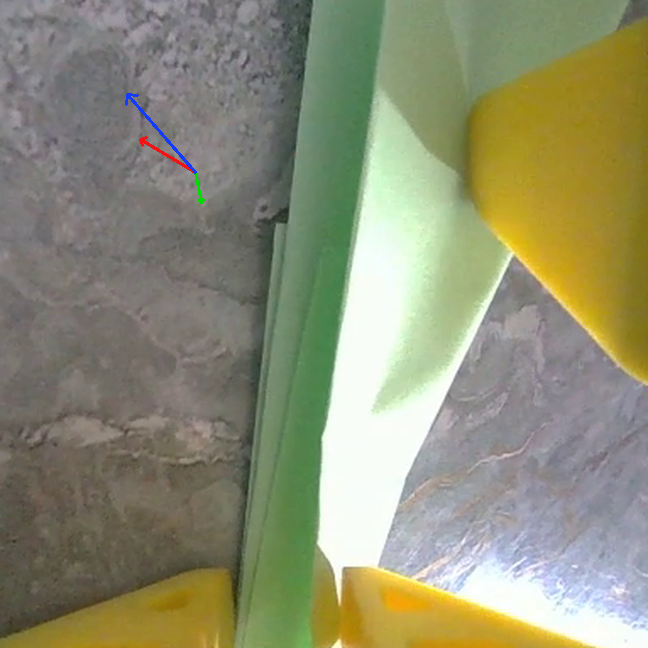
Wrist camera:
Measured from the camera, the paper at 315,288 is 8.9 centimeters away.
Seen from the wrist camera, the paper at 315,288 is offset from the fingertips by 0.4 centimeters to the right.
